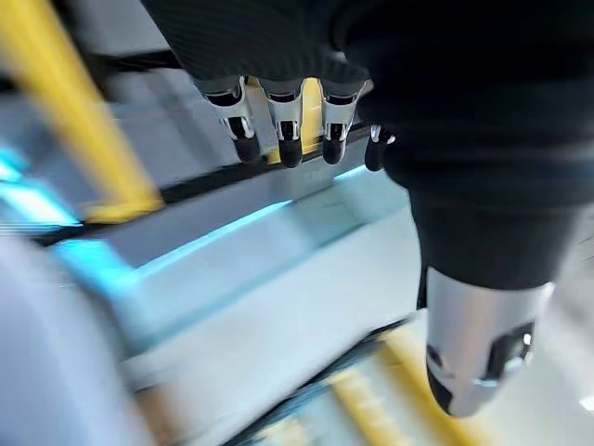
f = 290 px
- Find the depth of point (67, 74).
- Looking through the camera, point (67, 74) is about 29.1 centimeters away.
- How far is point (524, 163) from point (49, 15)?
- Point (524, 163) and point (49, 15) are 38.7 centimeters apart.
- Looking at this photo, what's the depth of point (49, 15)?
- Seen from the camera, point (49, 15) lies at a depth of 26.0 centimeters.
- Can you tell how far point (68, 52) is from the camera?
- Measured from the camera, point (68, 52) is 29.1 centimeters away.
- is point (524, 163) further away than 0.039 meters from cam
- yes
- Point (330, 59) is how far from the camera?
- The camera sees point (330, 59) at a depth of 7.7 centimeters.
